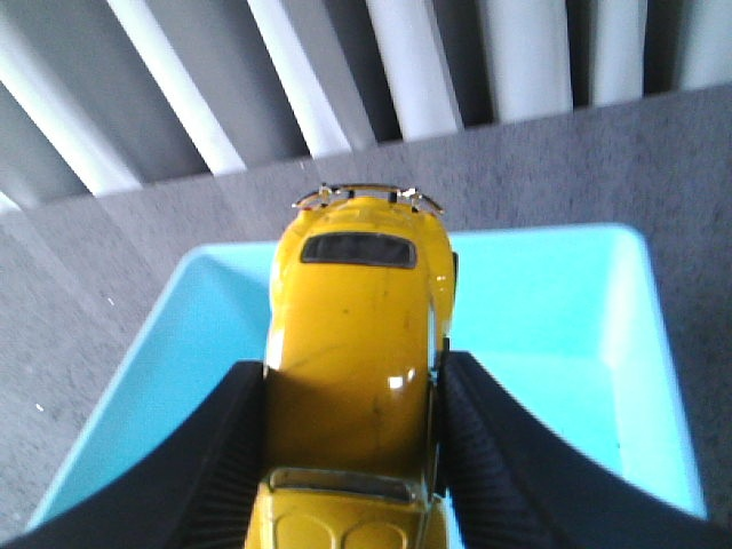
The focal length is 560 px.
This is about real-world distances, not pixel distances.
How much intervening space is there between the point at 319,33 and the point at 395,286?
0.41 meters

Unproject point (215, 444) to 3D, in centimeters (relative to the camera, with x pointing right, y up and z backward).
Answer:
(-2.2, -2.8, -8.2)

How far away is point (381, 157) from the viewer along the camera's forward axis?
545 mm

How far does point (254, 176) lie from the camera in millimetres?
587

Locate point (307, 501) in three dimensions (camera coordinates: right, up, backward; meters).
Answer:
(-0.010, -0.044, -0.099)

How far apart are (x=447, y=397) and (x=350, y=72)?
1.442 ft

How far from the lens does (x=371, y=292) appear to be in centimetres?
10.7

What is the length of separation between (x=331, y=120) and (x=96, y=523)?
18.72 inches

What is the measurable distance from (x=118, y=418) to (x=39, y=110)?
41.5cm

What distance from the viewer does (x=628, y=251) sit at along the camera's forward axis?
0.875ft

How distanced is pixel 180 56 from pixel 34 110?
0.19 metres

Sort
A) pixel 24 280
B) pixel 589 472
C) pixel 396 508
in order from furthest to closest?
pixel 24 280 → pixel 396 508 → pixel 589 472

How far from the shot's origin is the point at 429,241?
0.397ft

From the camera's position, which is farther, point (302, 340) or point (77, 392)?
point (77, 392)

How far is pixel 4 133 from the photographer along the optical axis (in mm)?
633

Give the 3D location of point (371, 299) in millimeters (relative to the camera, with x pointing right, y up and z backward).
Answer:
(1, -9, -107)

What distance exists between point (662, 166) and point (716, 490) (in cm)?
25.6

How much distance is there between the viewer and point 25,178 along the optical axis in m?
0.68

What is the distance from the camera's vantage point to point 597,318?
1.006 feet

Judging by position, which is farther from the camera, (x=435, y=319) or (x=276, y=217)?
(x=276, y=217)

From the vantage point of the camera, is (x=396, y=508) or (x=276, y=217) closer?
(x=396, y=508)

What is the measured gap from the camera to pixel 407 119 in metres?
0.52

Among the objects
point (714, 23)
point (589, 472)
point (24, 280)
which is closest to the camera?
point (589, 472)
